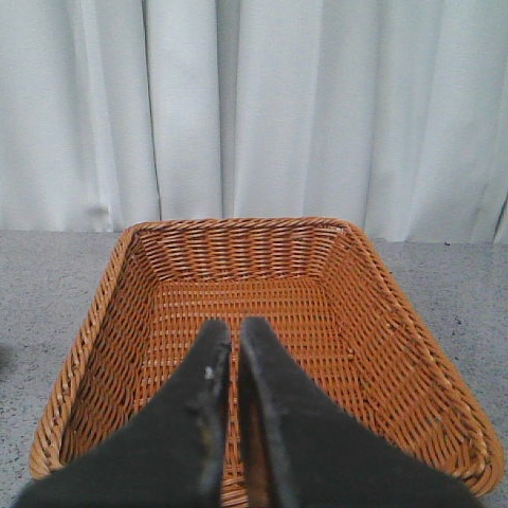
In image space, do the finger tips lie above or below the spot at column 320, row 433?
Above
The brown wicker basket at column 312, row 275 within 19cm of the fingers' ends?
No
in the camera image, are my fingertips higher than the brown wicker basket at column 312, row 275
No
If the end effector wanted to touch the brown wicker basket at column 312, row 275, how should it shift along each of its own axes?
Right 8.9cm, down 16.0cm, forward 39.4cm
